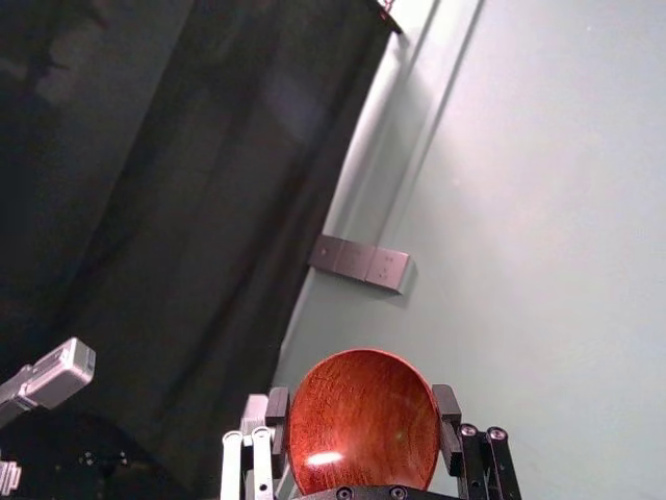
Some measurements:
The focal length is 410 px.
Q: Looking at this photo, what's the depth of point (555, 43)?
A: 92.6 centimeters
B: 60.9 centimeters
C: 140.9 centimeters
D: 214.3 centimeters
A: A: 92.6 centimeters
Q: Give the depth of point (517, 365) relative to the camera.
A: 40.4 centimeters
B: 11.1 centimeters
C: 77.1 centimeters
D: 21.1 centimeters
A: C: 77.1 centimeters
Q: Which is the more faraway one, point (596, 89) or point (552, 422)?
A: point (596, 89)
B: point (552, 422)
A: A: point (596, 89)
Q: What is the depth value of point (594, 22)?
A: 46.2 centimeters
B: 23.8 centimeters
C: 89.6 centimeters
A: C: 89.6 centimeters
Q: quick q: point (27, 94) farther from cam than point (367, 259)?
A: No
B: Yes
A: A: No
